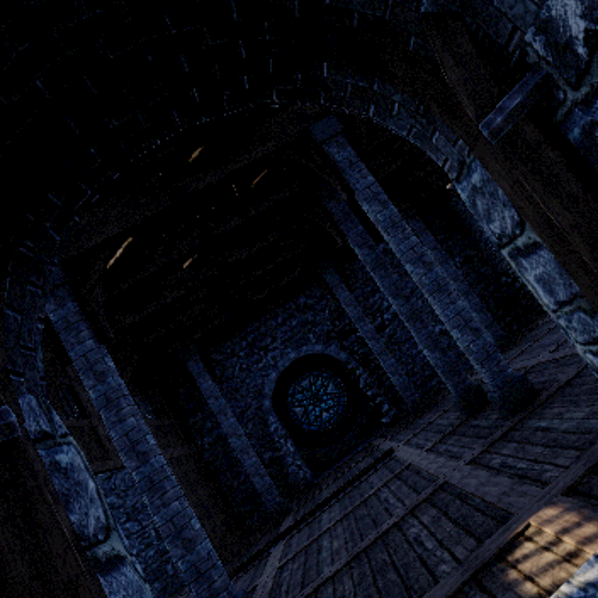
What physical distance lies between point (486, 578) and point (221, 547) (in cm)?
1227

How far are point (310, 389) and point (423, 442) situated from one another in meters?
9.38

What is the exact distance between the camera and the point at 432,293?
8142 millimetres

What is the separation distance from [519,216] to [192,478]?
578 inches

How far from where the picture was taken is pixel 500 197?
10.4 ft

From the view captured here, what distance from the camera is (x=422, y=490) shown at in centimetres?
764

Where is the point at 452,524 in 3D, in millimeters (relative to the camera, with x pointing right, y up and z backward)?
(1546, -2145, -5497)

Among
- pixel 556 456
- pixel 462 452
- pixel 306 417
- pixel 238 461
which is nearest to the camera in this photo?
pixel 556 456

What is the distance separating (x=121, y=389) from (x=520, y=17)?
7273 millimetres

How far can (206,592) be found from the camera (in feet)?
24.8

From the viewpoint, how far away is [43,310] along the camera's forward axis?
3.56 m

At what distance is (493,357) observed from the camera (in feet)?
25.9

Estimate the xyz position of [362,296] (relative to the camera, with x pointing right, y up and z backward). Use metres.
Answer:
(2.43, 0.19, -19.72)

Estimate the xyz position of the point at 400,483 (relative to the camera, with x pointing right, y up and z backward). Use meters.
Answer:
(1.72, -2.89, -9.14)

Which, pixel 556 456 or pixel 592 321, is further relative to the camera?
pixel 556 456

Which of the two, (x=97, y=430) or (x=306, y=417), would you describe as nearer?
(x=97, y=430)

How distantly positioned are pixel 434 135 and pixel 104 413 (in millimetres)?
6252

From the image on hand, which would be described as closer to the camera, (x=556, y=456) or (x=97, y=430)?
(x=556, y=456)

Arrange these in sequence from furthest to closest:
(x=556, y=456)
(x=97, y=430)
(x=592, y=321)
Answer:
(x=97, y=430)
(x=556, y=456)
(x=592, y=321)

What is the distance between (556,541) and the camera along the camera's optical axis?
3.65 m

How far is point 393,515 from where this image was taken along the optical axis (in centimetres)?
753

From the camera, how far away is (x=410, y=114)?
341 cm

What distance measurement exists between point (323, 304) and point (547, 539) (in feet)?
52.7
